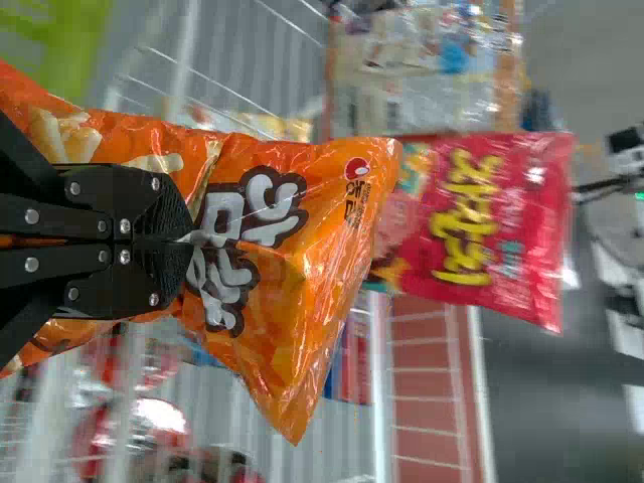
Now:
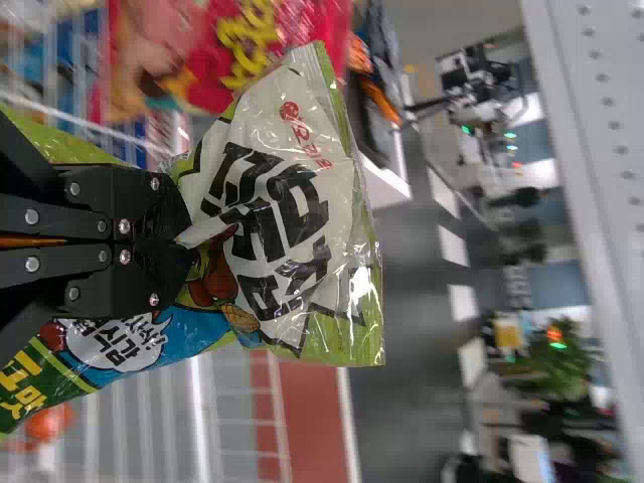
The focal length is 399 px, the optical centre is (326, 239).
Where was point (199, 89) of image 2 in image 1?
[410, 276]
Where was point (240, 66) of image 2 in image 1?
[454, 261]
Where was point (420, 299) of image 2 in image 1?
[585, 399]
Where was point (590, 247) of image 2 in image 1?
out of view
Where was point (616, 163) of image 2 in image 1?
out of view
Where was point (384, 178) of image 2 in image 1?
hidden
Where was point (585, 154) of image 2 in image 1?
out of view
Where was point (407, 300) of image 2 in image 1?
[568, 399]
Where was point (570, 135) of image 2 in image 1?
out of view
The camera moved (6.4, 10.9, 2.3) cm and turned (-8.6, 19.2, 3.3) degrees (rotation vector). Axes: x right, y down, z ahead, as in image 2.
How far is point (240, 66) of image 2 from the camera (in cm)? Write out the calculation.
Match in image 1: (454, 261)
Lens distortion: small
Corrected for the turn = (454, 261) rotated by (8.6, -19.2, -3.3) degrees = (316, 198)
Disparity in y = 198 - 66 = 132 px
Pixels from centre = 198 - 239 = -41 px
Depth = (focal length × move down - pixels from centre × move ahead) / disparity = (399 × 10.9 - (-41) × 2.3) / 132 = (4349.1 - (-94.3)) / 132 = 4443.4 / 132 = 33.7 cm
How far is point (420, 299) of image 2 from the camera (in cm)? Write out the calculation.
Match in image 1: (585, 399)
Lens distortion: small
Corrected for the turn = (585, 399) rotated by (8.6, -19.2, -3.3) degrees = (423, 307)
Disparity in y = 307 - 299 = 8 px, too small to triangulate
Depth by eye ≈ 404.8 cm
